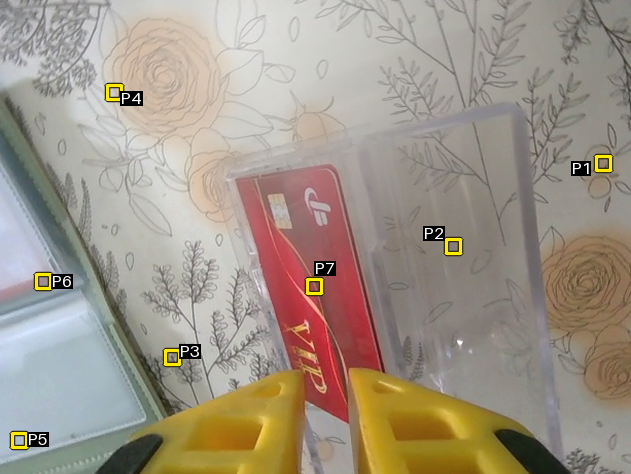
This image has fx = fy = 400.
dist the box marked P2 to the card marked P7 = 62 mm
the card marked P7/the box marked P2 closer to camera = The card
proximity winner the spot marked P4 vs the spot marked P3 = The spot marked P4
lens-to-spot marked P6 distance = 148 mm
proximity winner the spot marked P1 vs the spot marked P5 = The spot marked P1
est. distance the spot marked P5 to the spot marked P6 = 80 mm
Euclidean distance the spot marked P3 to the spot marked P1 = 181 mm
